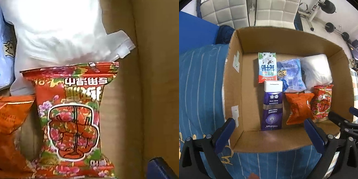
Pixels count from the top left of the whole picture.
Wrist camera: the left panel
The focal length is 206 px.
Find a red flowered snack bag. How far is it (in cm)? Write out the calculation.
Position in the image: (75, 123)
Edge pixels: (70, 65), (72, 178)
Span in pixels = √((72 - 70)² + (178 - 65)²) = 113 px
Actual span ≈ 11.0 cm
Depth = focal length · actual span / span in pixels = 206 · 11.0 / 113 = 20.1 cm
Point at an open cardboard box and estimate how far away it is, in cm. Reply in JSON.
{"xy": [165, 60], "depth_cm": 15.9}
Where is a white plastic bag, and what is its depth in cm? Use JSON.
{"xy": [58, 20], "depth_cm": 18.8}
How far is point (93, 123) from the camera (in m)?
0.190
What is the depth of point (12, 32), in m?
0.212
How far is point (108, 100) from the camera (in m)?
0.218
